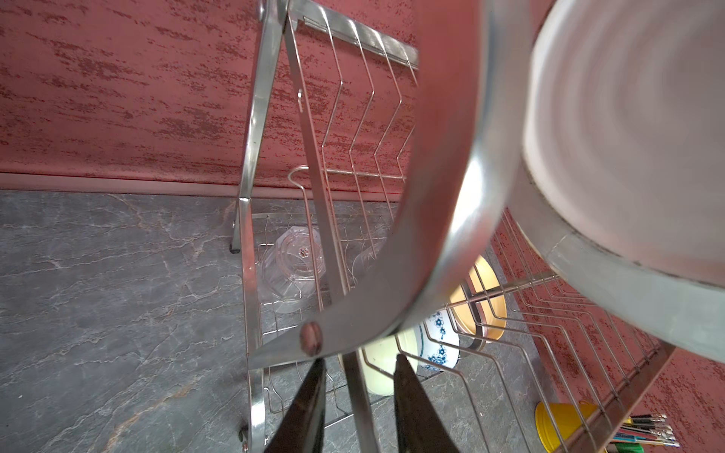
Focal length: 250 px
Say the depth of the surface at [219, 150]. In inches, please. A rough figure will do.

15 inches

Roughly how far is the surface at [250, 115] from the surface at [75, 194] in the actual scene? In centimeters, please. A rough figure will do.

32 centimeters

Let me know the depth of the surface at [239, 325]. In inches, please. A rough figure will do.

14 inches

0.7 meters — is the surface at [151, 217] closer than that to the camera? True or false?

true

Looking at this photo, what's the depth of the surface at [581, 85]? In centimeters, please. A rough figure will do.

10 centimeters

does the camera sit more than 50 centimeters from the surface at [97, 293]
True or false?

false

